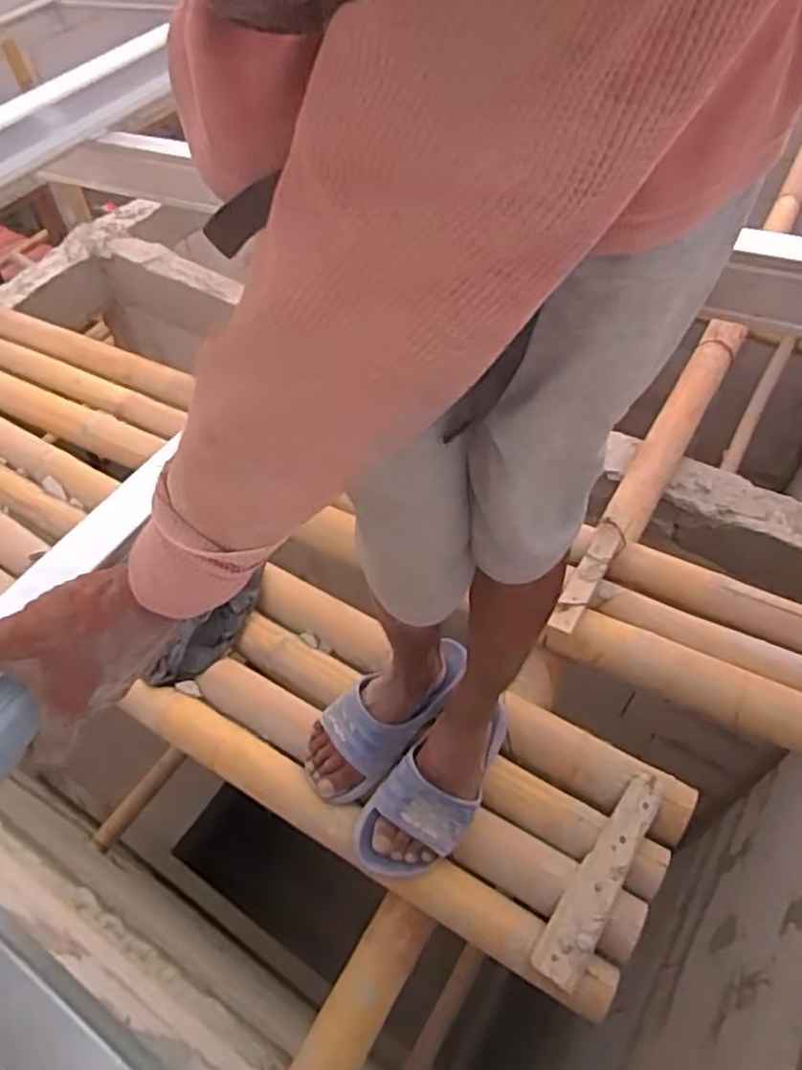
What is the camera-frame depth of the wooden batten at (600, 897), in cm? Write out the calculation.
Edges: (656, 780), (548, 979)
Physical size parallel to the image plane: about 26.3 cm
Size in pixels = sqrt((656 - 548)^2 + (979 - 780)^2) = 226 px
Focal length: about 720 px
Distance = focal length * physical size / size in pixels = 720 * 26.3 / 226 = 83.8 cm
